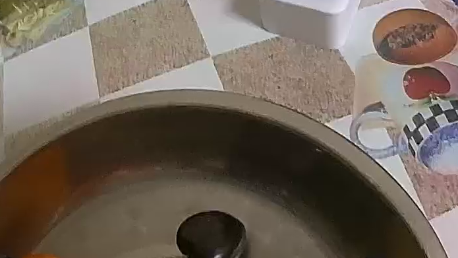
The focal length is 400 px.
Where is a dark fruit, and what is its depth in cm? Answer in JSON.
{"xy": [210, 238], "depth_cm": 15.7}
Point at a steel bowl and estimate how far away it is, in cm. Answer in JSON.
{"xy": [96, 191], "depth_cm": 19.6}
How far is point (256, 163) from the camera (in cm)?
17.0
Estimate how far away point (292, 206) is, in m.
0.167
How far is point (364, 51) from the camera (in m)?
0.197
